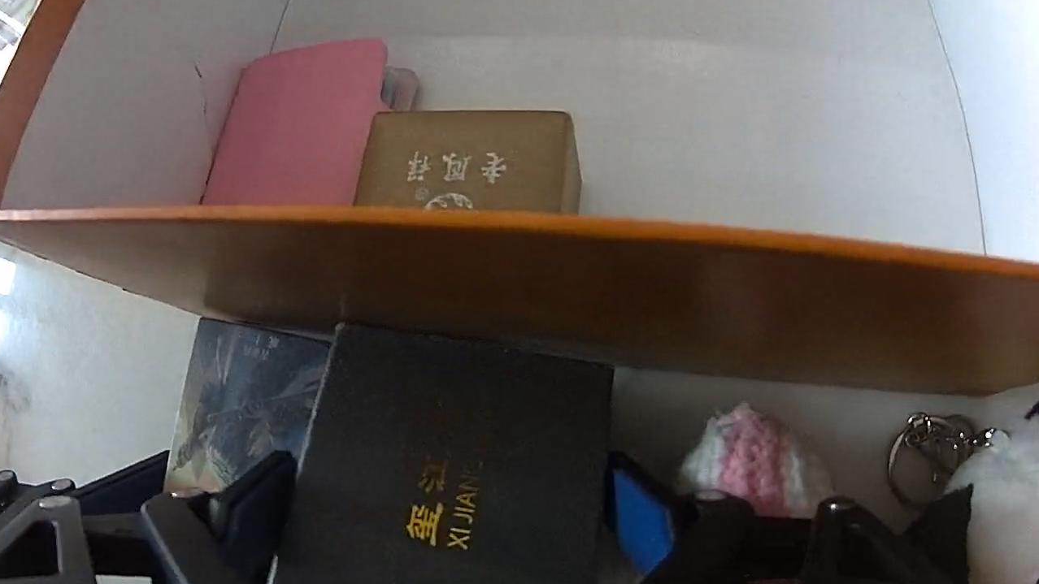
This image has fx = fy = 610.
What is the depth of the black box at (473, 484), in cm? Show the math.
Physical size ≈ 6.7 cm
Edge pixels: (299, 463), (603, 501)
Size in the image = √((603 - 299)² + (501 - 463)²) = 306 px
Depth = focal length · physical size / size in the image = 610 · 6.7 / 306 = 13.4 cm
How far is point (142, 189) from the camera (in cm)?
18.6
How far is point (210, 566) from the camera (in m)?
0.072
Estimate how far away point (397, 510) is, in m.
0.126
